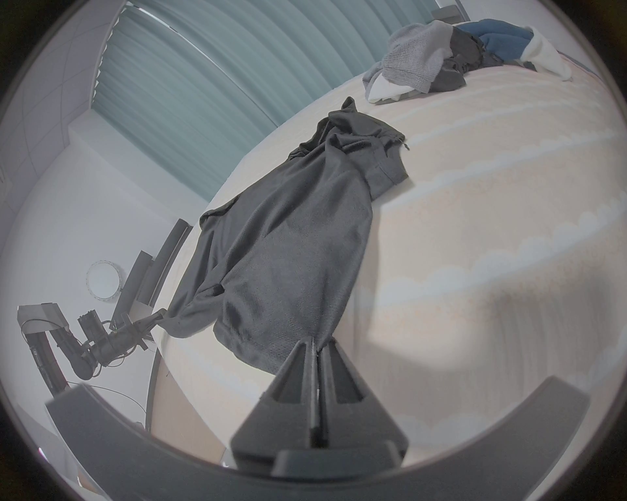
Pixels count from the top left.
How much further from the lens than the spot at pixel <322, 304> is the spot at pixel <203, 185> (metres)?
By about 1.917 meters.
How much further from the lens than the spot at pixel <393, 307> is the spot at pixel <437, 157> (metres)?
By about 0.028 meters.
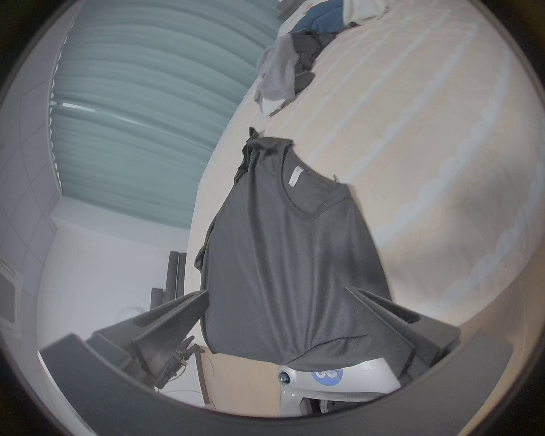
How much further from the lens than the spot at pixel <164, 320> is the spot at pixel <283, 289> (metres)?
By about 0.140 meters.
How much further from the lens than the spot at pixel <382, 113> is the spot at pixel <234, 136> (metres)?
By about 0.562 meters.
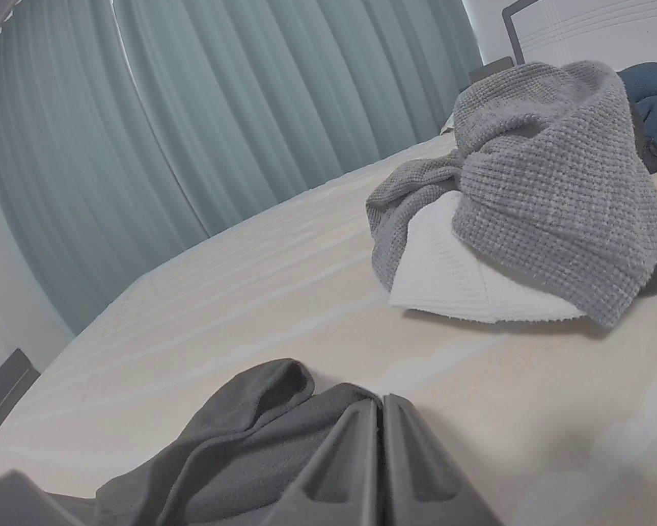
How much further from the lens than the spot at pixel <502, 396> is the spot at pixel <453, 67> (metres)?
By about 1.005 meters.
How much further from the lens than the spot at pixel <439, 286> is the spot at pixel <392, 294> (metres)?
By about 0.024 meters.
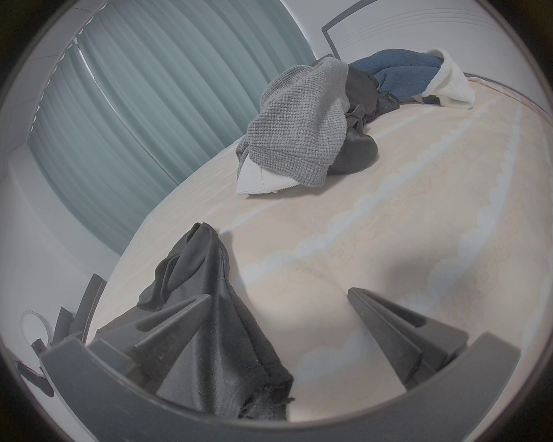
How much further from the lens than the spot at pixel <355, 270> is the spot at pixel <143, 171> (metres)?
By about 1.017 meters.
